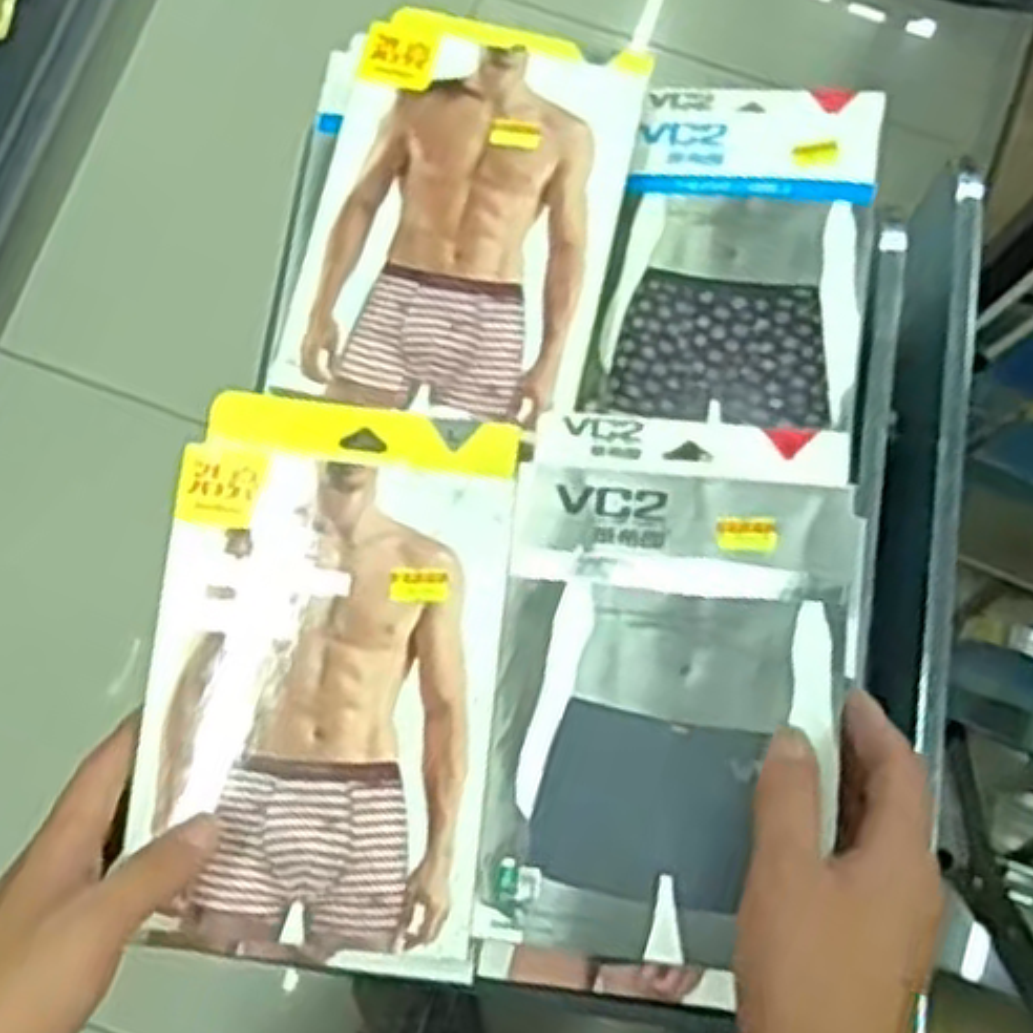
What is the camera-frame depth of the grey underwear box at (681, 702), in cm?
53.9
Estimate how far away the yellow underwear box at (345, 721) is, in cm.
54.0
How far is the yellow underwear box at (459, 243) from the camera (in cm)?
62.0
